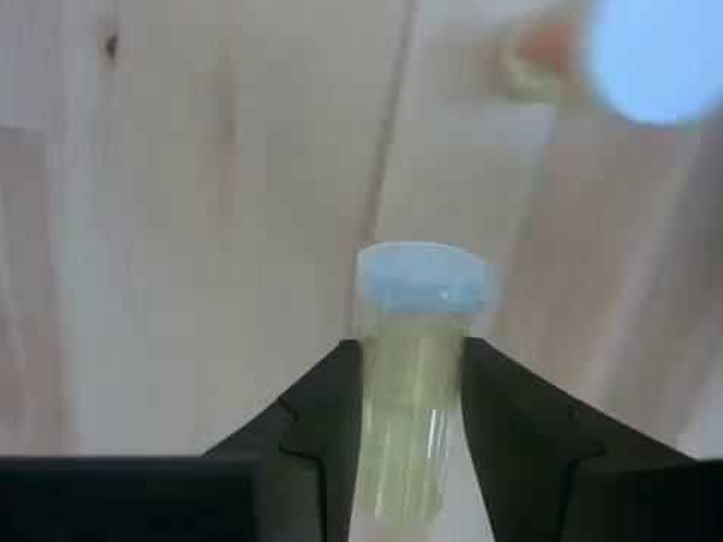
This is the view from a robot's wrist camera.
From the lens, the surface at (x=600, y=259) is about 0.151m away.
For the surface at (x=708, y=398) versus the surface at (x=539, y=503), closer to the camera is the surface at (x=539, y=503).
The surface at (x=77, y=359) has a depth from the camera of 0.160m.
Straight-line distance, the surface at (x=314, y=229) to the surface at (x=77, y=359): 0.090m.
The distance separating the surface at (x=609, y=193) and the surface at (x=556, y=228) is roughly 0.018m.
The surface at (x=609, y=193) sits 0.144m from the camera.
